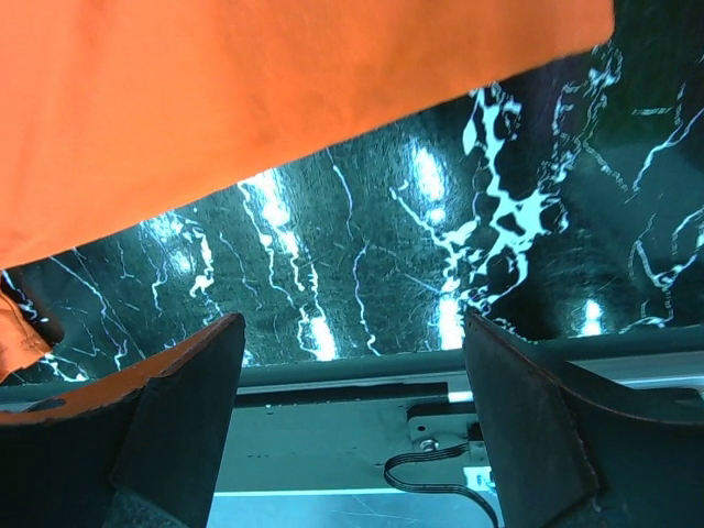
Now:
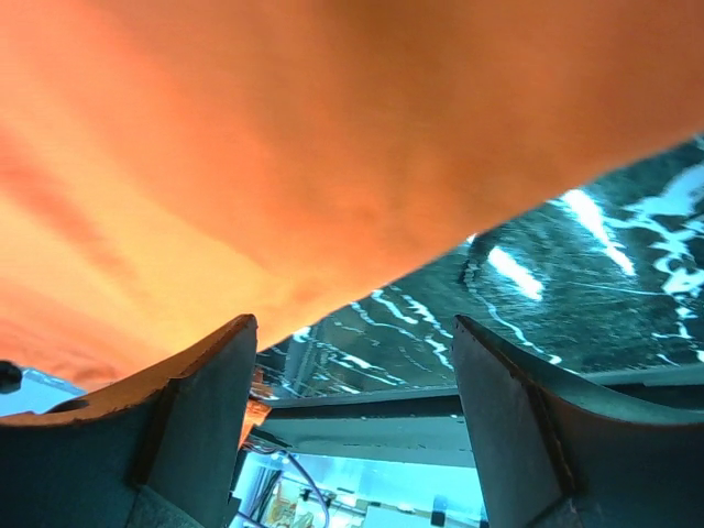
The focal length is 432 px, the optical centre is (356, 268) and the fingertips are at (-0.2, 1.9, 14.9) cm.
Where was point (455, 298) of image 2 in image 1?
[341, 273]
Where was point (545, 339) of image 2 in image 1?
[374, 319]
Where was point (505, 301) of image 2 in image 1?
[368, 283]
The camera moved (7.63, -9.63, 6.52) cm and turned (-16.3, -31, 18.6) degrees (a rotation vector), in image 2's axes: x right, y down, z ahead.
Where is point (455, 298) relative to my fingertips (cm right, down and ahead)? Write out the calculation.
In image 1: (341, 273)
Lens distortion: small
Without the rotation = (341, 273) rotated by (16.3, 31, -18.6) degrees = (577, 99)
Shift in y = 99 − 298 = -199 px
Pixels from centre = 99 − 268 = -169 px
Depth = (focal length × move down − pixels from centre × move ahead) / shift = (432 × (-9.63) − (-169) × 6.52) / (-199) = (-4160.16 − (-1101.88)) / (-199) = -3058.28 / (-199) = 15.4 cm
Right of the camera = (x − centre x) × depth / focal length = (455 − 356) × 15.4 / 432 = 3.5 cm
Down from the camera = (y − centre y) × depth / focal length = (298 − 268) × 15.4 / 432 = 1.1 cm
Offset = (right, down, depth) − fingertips = (3.5, 1.1, 15.4) − (-0.2, 1.9, 14.9) = (3.7, -0.8, 0.5) cm
Between the fingers? maybe
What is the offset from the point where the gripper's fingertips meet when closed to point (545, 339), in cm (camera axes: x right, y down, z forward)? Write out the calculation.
In image 1: (374, 319)
Lens distortion: small
Without the rotation = (374, 319) rotated by (16.3, 31, -18.6) degrees = (637, 137)
Shift in y = 137 − 339 = -202 px
Pixels from centre = 137 − 268 = -131 px
Depth = (focal length × move down − pixels from centre × move ahead) / shift = (432 × (-9.63) − (-131) × 6.52) / (-202) = (-4160.16 − (-854.12)) / (-202) = -3306.04 / (-202) = 16.4 cm
Right of the camera = (x − centre x) × depth / focal length = (545 − 356) × 16.4 / 432 = 7.2 cm
Down from the camera = (y − centre y) × depth / focal length = (339 − 268) × 16.4 / 432 = 2.7 cm
Offset = (right, down, depth) − fingertips = (7.2, 2.7, 16.4) − (-0.2, 1.9, 14.9) = (7.4, 0.8, 1.5) cm
Between the fingers? no
